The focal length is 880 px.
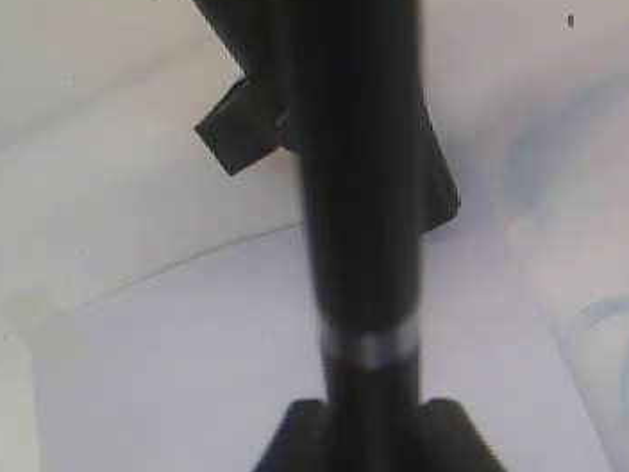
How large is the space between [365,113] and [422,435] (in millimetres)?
49

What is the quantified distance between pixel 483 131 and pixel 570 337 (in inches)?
3.97

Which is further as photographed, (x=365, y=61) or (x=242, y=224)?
(x=242, y=224)

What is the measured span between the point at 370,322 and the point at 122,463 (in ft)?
0.980

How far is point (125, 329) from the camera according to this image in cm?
38.5

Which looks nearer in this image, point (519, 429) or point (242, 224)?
point (519, 429)

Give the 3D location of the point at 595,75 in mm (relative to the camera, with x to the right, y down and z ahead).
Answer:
(122, -69, 376)

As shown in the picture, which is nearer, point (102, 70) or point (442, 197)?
point (442, 197)

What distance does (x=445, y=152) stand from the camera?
380mm

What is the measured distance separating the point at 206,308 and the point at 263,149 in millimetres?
124

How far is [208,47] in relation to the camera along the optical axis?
44.8cm

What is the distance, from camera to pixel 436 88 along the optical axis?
1.300 feet

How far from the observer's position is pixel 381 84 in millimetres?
65

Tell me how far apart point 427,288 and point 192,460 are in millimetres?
115

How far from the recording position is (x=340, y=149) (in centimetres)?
6.9

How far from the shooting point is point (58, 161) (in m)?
0.440

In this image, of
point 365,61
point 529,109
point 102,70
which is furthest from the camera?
point 102,70

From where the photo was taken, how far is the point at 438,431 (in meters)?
0.104

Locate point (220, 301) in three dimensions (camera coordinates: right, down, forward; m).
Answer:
(-0.040, 0.028, 0.378)

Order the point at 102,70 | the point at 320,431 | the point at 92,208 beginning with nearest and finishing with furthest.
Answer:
the point at 320,431 → the point at 92,208 → the point at 102,70

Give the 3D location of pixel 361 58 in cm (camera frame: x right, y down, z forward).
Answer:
(0.3, -1.3, 6.4)

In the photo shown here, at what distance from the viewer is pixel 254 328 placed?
0.367m

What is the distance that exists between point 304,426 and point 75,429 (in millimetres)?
283
